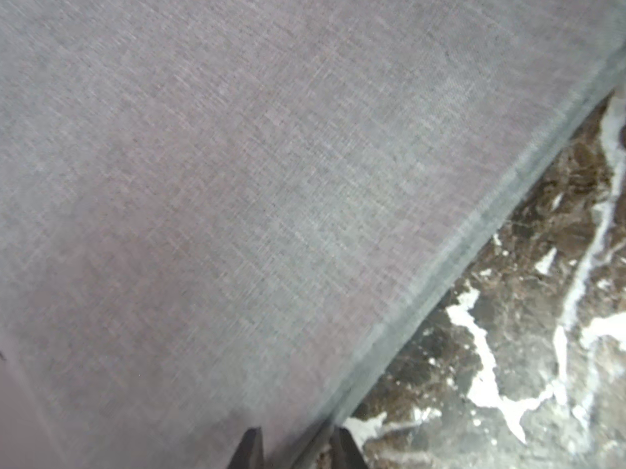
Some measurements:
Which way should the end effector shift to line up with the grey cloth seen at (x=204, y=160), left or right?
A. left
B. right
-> A. left
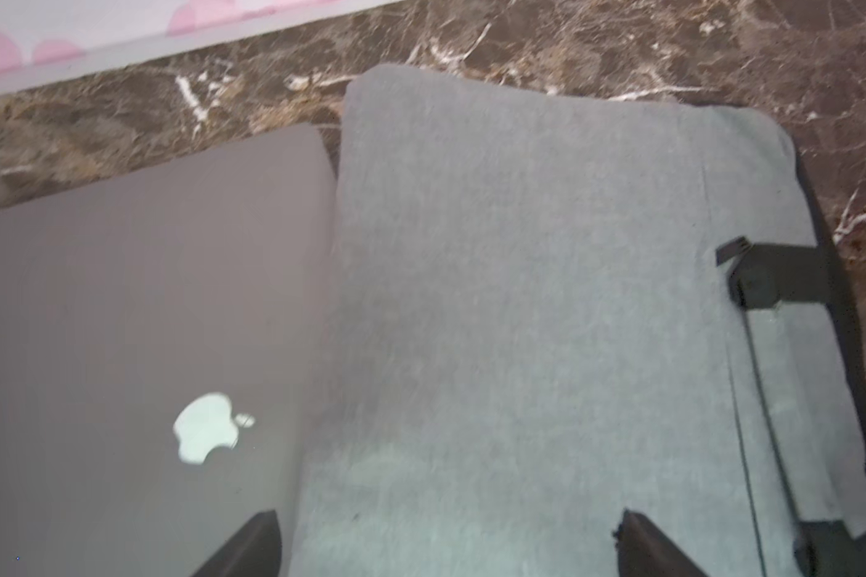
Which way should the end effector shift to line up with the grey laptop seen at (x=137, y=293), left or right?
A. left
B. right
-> A. left
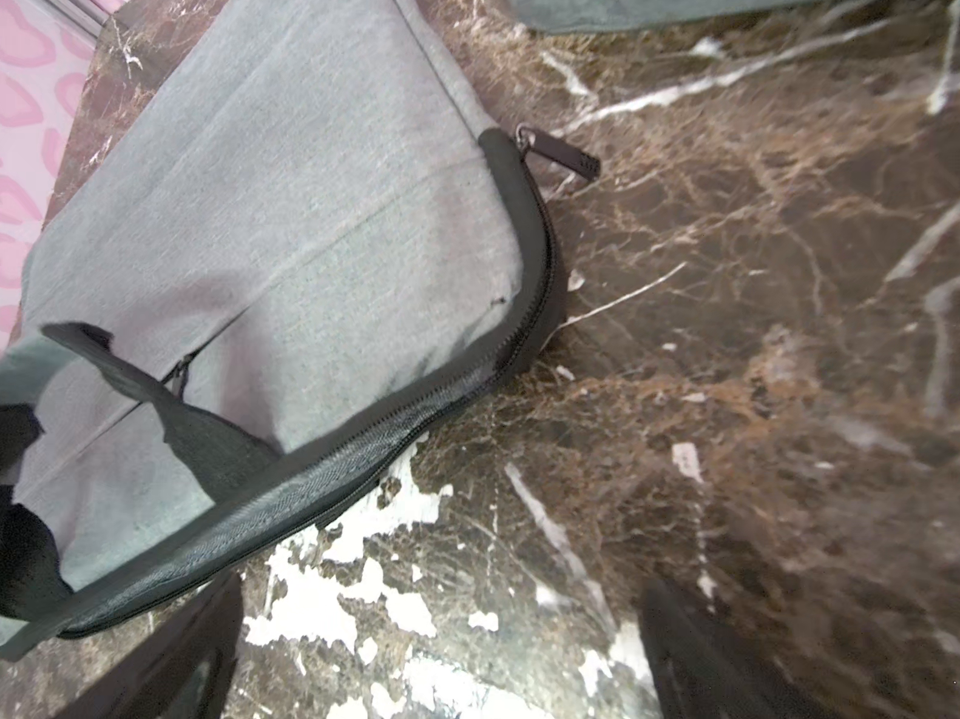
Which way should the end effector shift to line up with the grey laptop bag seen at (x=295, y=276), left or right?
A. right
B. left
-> B. left
